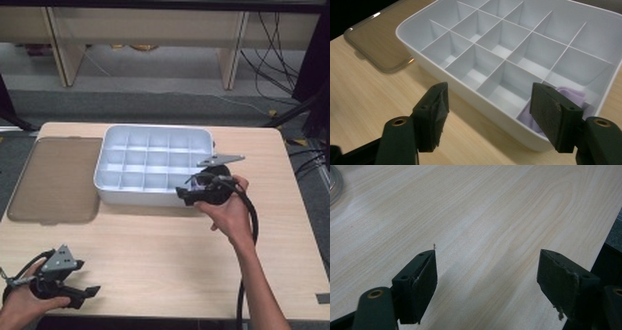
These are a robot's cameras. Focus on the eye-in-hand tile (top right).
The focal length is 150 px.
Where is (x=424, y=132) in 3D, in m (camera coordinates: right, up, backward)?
(-0.023, -0.022, -0.066)

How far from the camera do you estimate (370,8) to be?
505 mm

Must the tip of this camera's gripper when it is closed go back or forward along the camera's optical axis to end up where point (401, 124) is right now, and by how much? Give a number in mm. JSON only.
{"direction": "back", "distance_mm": 49}

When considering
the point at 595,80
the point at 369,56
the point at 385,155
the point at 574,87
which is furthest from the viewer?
the point at 369,56

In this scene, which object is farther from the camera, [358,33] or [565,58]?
[358,33]

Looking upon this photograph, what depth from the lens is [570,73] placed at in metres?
0.257

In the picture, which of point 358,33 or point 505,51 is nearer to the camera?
point 505,51

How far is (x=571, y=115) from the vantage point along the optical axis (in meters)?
0.066

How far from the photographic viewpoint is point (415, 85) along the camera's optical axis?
0.283m

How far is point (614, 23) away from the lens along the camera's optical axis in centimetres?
22.9

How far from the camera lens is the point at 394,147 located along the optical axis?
51 millimetres

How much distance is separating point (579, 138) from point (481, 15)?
0.955 ft

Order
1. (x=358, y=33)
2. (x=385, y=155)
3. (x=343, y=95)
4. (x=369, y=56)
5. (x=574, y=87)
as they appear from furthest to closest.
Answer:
(x=358, y=33) → (x=369, y=56) → (x=343, y=95) → (x=574, y=87) → (x=385, y=155)

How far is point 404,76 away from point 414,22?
106 mm

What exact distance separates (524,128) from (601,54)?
0.234 metres

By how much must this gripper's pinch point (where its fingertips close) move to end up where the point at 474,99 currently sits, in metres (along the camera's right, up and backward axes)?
(-0.010, -0.013, -0.085)

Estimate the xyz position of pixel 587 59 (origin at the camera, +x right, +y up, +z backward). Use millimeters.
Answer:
(168, 34, -223)

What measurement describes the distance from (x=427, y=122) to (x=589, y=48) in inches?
12.83

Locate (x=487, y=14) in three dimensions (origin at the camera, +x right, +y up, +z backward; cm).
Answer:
(2.5, 13.4, -29.1)

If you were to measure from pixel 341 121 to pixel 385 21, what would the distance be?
0.272m

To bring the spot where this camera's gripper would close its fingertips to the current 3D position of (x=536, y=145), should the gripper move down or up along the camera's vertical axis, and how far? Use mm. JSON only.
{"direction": "down", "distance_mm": 62}

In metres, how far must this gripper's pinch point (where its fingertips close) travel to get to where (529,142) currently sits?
0.102

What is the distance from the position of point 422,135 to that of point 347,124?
0.893 feet

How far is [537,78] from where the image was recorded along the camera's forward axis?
20.4cm

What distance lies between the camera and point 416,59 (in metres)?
0.280

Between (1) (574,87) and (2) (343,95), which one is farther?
(2) (343,95)

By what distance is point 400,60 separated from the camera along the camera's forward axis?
1.045 feet
